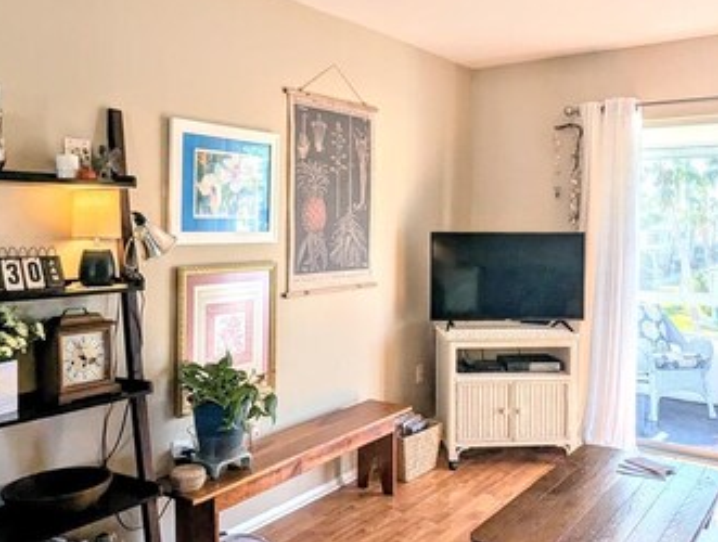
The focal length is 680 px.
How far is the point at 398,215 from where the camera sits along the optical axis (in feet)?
13.9

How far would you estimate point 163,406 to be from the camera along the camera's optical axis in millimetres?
2875

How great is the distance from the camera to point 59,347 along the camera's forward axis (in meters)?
2.29

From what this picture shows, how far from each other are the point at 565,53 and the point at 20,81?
3.33m

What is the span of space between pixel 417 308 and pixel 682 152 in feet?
6.31

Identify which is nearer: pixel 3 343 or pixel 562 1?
pixel 3 343

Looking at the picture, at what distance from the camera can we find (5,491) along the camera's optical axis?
7.67ft

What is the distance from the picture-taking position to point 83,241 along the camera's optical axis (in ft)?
8.32

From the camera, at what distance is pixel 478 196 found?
4.90m

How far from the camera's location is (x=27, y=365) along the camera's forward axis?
2382mm

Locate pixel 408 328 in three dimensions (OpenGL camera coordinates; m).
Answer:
(0.32, -0.36, -4.38)

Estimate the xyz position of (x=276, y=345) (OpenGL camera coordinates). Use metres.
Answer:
(-0.40, -0.36, -3.35)

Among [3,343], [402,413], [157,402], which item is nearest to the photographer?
[3,343]

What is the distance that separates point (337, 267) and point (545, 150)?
70.9 inches

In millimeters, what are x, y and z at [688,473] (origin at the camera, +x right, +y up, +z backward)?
(1272, -776, -2662)

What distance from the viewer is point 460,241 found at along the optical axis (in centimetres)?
421

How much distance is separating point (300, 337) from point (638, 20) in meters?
2.49

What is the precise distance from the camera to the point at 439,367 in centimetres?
433

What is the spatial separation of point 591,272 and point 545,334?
1.68ft

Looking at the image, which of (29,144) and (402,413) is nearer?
(29,144)

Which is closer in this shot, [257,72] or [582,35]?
[257,72]

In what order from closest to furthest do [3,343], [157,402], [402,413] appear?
[3,343] → [157,402] → [402,413]

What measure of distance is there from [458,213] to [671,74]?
1.63 m
